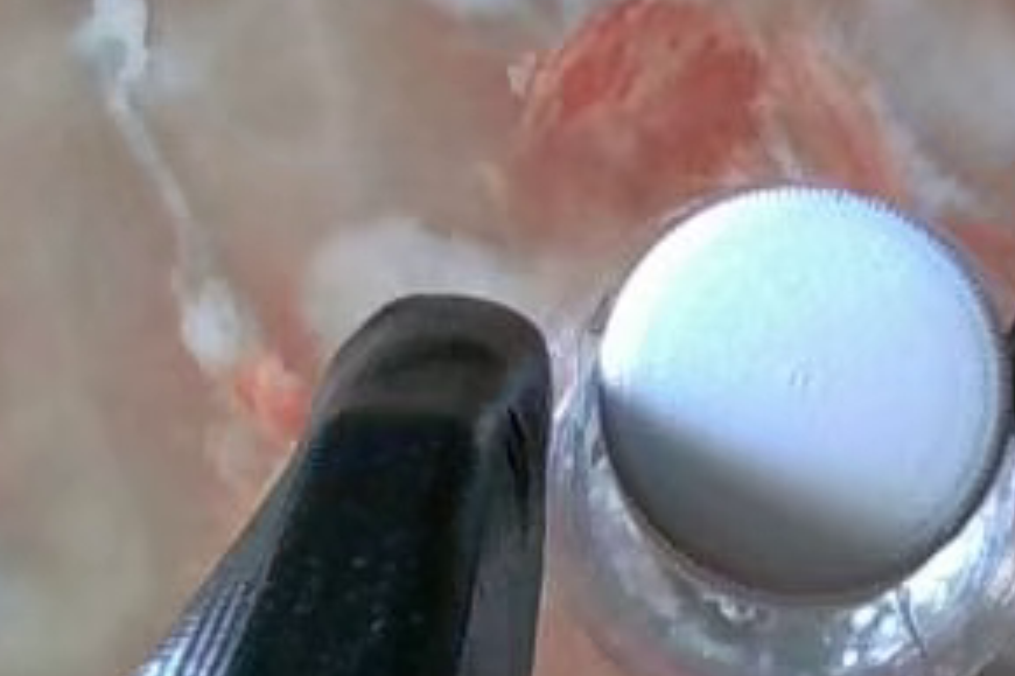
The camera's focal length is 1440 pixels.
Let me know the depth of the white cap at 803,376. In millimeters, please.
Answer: Approximately 96 mm.
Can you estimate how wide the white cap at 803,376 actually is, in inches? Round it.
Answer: I'd say 1 in.
